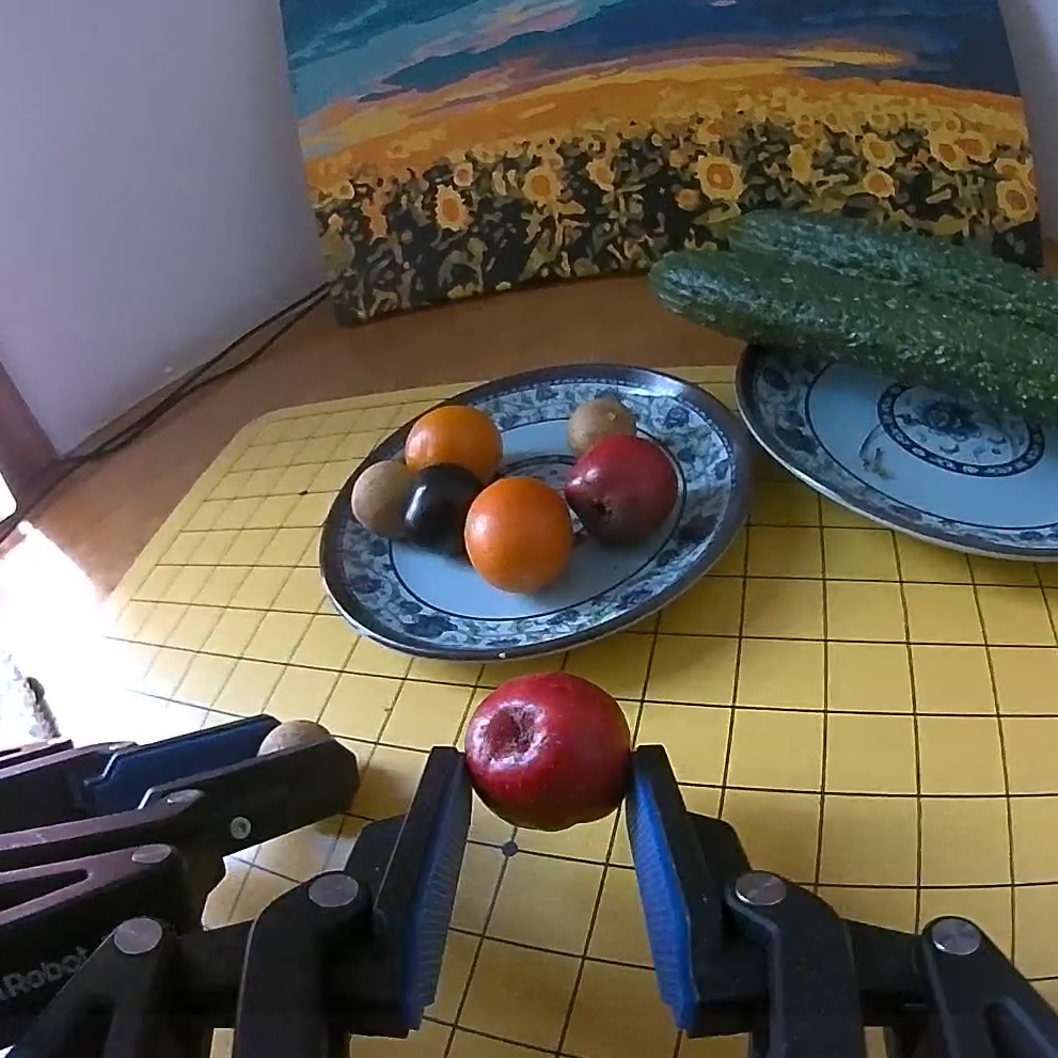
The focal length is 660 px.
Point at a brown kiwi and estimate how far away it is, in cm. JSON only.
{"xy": [600, 416], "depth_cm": 21.3}
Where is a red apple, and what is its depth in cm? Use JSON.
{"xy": [547, 739], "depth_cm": 10.8}
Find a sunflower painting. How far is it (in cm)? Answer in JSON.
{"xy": [540, 79], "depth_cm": 31.7}
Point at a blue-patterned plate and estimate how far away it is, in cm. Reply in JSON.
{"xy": [410, 599], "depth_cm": 20.5}
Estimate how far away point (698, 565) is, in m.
0.17
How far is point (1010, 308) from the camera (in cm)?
18.1
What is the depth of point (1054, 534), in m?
0.15
